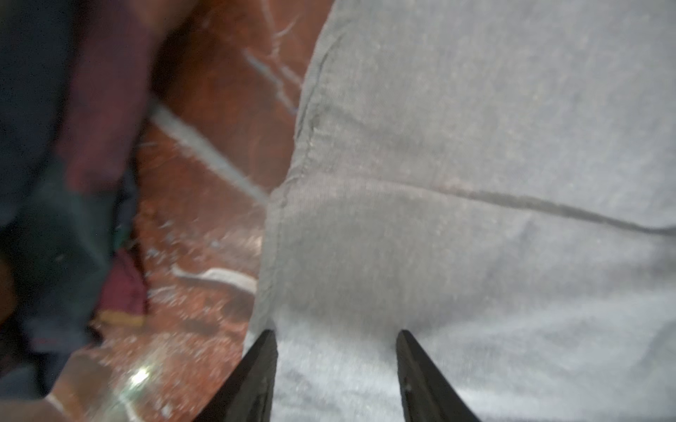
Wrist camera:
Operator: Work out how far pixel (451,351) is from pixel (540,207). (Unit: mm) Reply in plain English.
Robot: Around 62 millimeters, point to point.
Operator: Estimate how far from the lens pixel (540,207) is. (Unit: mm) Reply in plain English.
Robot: Somewhere near 79 millimeters.
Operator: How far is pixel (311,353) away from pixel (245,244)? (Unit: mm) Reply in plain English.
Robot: Roughly 51 millimeters in a straight line.
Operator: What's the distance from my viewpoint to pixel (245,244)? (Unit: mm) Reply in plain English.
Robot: Estimated at 93 millimeters.
